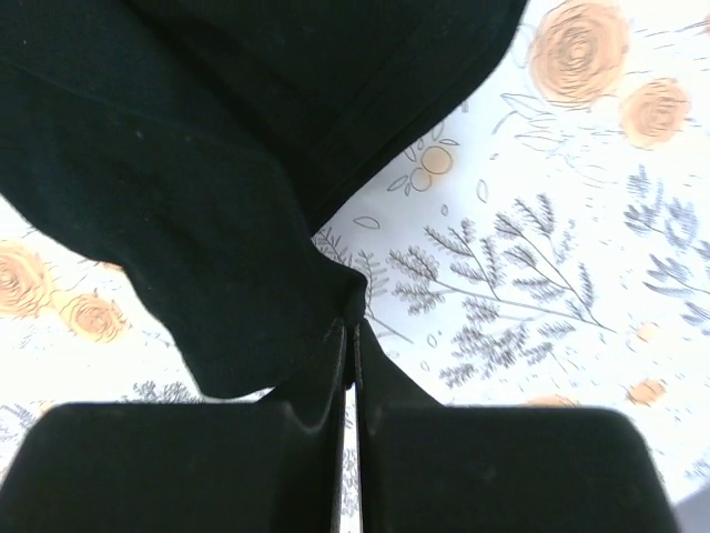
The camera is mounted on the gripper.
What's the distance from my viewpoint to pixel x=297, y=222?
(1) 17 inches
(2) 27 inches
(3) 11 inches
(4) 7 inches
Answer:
4
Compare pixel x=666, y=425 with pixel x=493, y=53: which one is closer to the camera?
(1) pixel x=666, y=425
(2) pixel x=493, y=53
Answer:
2
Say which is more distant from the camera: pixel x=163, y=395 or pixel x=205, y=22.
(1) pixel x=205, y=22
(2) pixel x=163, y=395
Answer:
2
